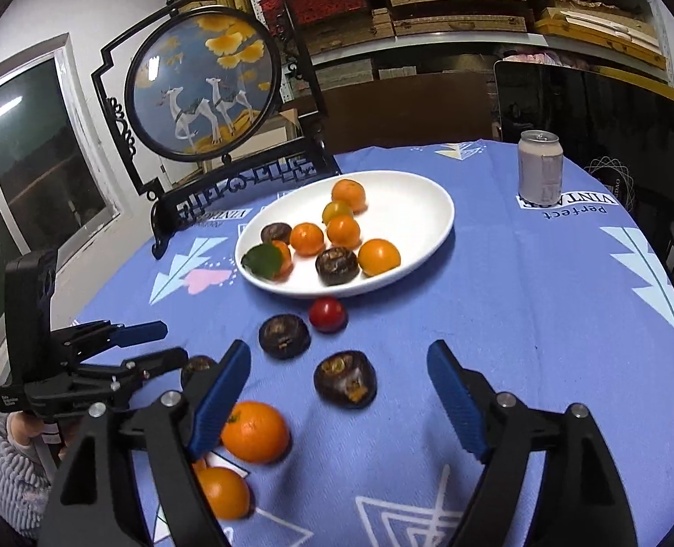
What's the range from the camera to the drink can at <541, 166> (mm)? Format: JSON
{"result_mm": 252}
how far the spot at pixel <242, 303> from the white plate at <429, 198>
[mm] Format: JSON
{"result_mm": 250}
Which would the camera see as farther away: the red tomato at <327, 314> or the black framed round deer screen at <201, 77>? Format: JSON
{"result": "black framed round deer screen"}
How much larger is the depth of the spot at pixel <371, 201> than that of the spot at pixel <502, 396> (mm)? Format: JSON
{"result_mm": 310}
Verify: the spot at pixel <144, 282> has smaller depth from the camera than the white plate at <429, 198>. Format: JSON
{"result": false}
